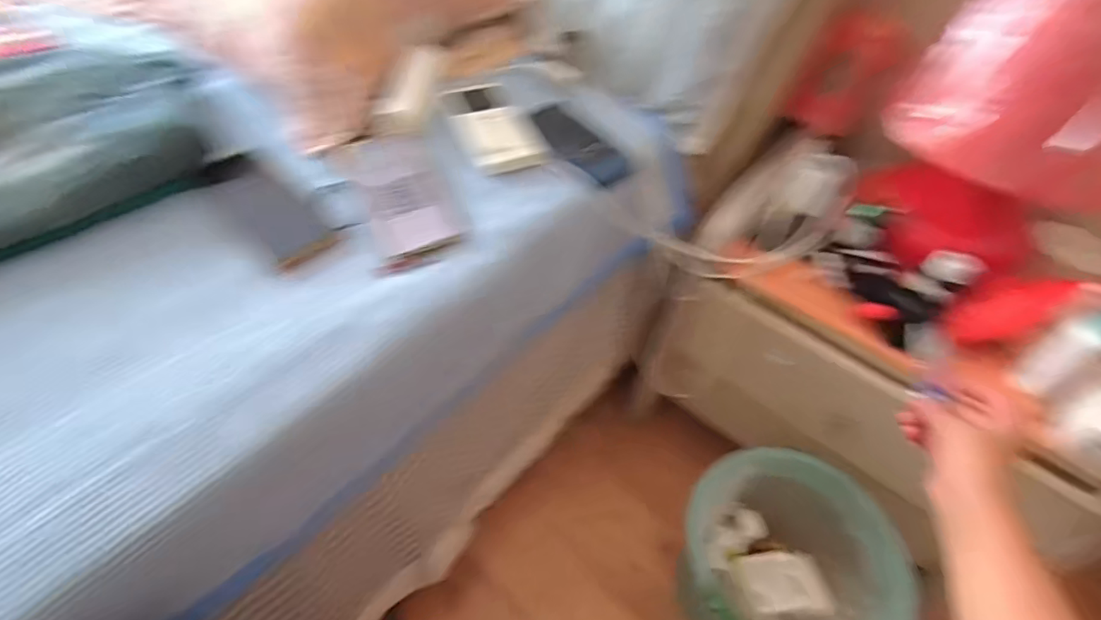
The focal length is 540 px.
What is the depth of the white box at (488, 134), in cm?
62.3
